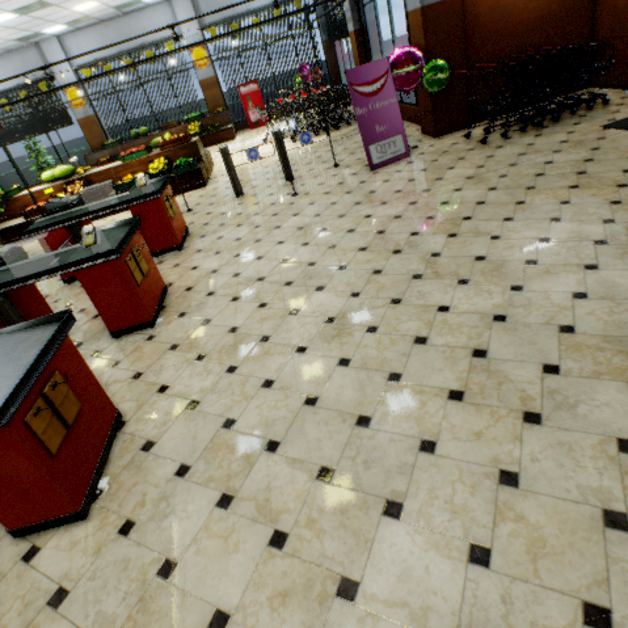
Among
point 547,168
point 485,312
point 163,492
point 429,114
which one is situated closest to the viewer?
point 163,492

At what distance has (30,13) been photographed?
1073 cm

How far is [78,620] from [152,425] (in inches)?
51.1

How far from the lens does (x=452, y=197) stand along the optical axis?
5.53m

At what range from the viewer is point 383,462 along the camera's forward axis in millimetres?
2538

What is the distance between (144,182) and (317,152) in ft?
17.1

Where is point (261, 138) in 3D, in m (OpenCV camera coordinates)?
(-1.81, -6.00, 13.88)

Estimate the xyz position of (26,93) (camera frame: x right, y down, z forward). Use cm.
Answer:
(-1099, -843, 1500)

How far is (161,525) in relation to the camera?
2.53 metres

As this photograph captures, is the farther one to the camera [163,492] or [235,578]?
[163,492]

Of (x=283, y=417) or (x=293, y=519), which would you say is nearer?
(x=293, y=519)

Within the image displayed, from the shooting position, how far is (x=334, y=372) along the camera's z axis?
10.7 ft

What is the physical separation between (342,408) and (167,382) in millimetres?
1676

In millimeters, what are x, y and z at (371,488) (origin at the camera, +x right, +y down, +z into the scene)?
(313, 963, 2418)

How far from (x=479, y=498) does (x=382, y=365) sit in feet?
3.85

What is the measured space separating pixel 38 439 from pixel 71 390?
0.43m

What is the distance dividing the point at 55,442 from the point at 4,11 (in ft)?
42.1

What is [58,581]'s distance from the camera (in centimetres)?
239

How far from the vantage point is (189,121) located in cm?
1564

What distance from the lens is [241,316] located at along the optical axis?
4.32 metres

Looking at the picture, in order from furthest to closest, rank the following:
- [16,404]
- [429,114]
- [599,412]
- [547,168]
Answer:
[429,114]
[547,168]
[599,412]
[16,404]

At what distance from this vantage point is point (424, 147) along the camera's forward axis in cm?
785

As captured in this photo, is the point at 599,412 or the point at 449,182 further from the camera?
the point at 449,182
